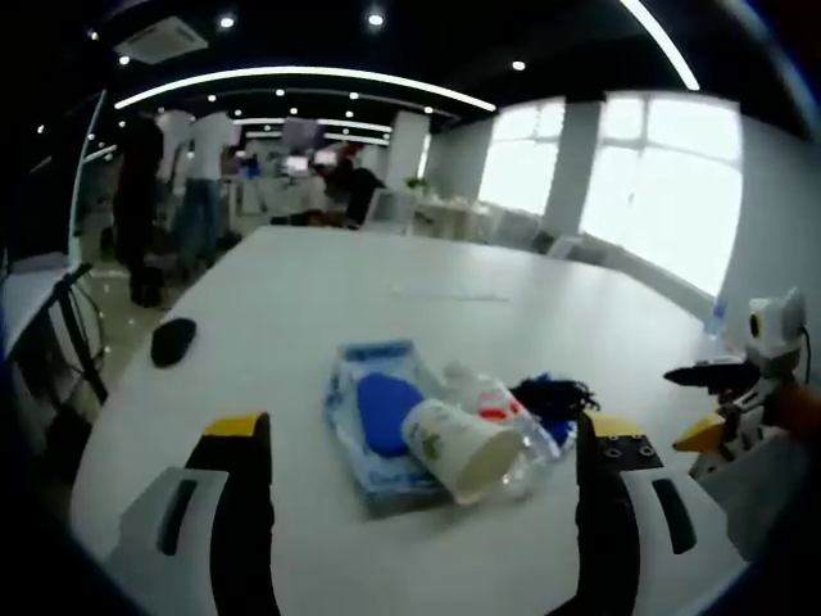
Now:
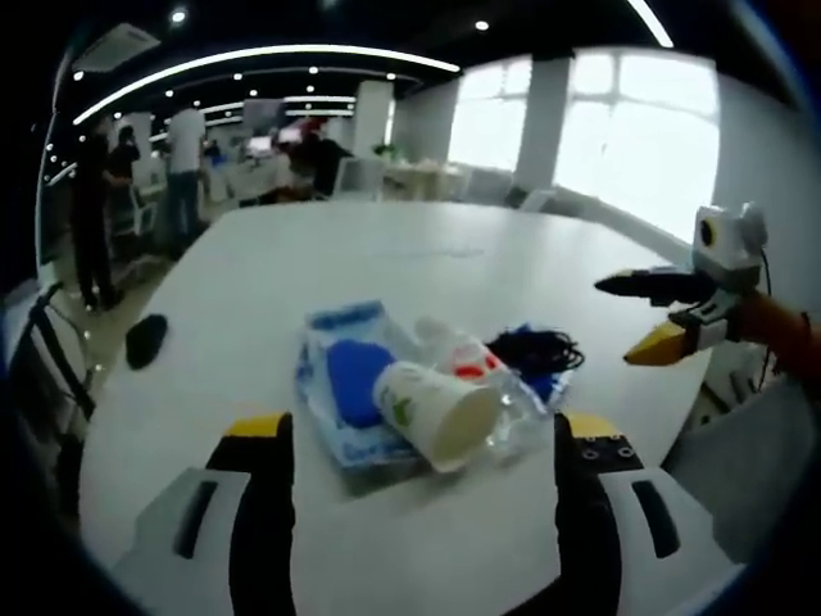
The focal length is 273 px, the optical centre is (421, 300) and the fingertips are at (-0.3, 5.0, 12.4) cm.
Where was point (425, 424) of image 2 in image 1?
[453, 459]
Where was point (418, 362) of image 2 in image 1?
[443, 401]
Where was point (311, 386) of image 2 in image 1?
[339, 414]
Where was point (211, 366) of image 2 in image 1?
[238, 380]
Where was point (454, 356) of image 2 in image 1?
[480, 399]
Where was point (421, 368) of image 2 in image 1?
[447, 407]
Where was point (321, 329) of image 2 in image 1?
[353, 361]
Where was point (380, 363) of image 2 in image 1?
[410, 400]
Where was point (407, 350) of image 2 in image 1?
[433, 389]
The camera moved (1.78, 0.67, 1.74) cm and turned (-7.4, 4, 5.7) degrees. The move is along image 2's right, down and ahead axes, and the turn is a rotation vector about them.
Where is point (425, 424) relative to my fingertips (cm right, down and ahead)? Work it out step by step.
Same point in image 1: (453, 459)
Lens distortion: too large to triangulate
Depth ≈ 16.2 cm
Right of the camera ≈ 0.3 cm
Down from the camera ≈ 7.9 cm
Offset = (right, down, depth) − fingertips = (0.3, 7.9, 16.2) − (-0.3, 5.0, 12.4) = (0.6, 2.9, 3.8) cm
Would closing now pinch that exact spot? no
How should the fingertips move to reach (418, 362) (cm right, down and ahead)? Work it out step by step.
Same point in image 1: (443, 401)
Lens distortion: too large to triangulate
Depth ≈ 29.2 cm
Right of the camera = (x − centre x) × depth ÷ focal length = (418 − 421) × 29.2 ÷ 273 = -0.3 cm
Down from the camera = (y − centre y) × depth ÷ focal length = (362 − 300) × 29.2 ÷ 273 = 6.6 cm
Offset = (right, down, depth) − fingertips = (-0.3, 6.6, 29.2) − (-0.3, 5.0, 12.4) = (0.0, 1.6, 16.8) cm
Would closing now pinch that exact spot? no
